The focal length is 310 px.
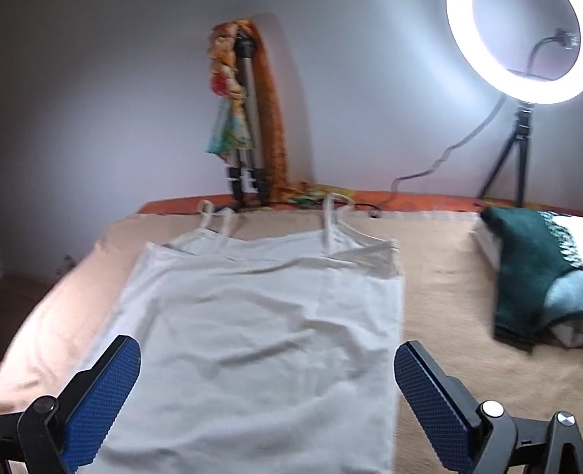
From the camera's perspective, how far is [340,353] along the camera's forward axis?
289 mm

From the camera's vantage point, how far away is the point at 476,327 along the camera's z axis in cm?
30.5

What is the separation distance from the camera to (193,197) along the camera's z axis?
636 millimetres

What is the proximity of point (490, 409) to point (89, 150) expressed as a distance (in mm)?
822

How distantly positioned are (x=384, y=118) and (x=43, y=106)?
2.699ft

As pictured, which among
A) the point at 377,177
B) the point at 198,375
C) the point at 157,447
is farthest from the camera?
the point at 377,177

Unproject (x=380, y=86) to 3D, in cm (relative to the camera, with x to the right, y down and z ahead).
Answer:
(15.1, -24.9, 46.0)

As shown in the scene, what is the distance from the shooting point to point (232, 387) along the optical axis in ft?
0.87

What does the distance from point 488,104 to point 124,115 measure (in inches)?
27.69

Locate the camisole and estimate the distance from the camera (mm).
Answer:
(256, 353), 301 mm

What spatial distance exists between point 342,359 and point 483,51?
1.523ft

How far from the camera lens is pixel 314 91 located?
1.601 feet

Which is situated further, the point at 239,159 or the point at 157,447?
the point at 239,159

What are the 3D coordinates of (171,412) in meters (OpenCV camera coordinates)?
(-0.108, 0.160, 0.238)

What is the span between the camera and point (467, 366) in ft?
0.85

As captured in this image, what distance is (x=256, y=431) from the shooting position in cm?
22.2

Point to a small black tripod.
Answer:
[523,125]

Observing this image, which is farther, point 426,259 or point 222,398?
point 426,259

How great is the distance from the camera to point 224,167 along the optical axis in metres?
0.59
